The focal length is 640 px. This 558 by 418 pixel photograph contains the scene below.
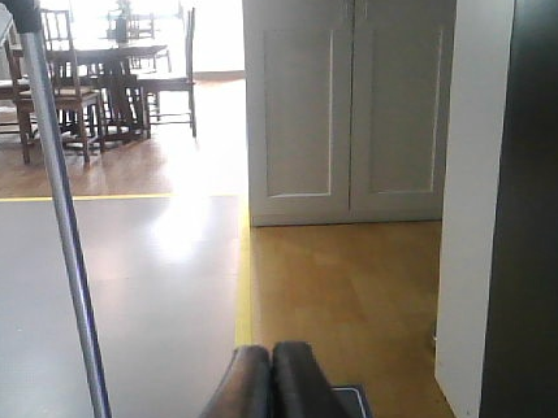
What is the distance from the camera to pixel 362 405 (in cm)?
165.3

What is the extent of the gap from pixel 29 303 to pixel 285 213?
114.3 centimetres

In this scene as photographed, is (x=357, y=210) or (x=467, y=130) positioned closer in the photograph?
(x=467, y=130)

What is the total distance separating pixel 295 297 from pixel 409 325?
40.4 cm

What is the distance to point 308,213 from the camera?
286.5cm

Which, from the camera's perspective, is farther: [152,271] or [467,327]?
[152,271]

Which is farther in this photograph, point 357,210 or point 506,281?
point 357,210

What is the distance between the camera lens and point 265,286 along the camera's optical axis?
2296 millimetres

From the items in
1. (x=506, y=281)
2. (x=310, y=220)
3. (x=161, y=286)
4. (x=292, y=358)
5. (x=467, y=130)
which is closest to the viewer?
(x=292, y=358)

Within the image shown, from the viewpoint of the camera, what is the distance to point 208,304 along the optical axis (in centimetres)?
218.9

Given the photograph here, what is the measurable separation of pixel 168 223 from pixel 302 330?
3.711 feet

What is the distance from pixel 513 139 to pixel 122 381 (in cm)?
124.1

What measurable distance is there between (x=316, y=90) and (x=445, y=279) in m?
1.343

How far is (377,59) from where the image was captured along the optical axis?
8.593 feet

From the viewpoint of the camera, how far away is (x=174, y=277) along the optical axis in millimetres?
2392

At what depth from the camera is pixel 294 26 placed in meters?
2.559

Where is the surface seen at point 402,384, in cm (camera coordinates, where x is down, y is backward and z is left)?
(47.1, -173.0, -32.9)

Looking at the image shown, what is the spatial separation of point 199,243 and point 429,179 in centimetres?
104.2

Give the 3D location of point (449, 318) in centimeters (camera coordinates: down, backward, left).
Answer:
(25.4, -149.6, -39.2)

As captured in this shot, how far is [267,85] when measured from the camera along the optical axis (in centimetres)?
264.6

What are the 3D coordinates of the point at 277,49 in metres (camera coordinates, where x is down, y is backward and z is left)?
(-0.642, -2.593, 0.007)

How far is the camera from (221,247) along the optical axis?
2.651 meters

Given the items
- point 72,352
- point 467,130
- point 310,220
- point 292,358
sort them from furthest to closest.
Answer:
point 310,220 → point 72,352 → point 467,130 → point 292,358
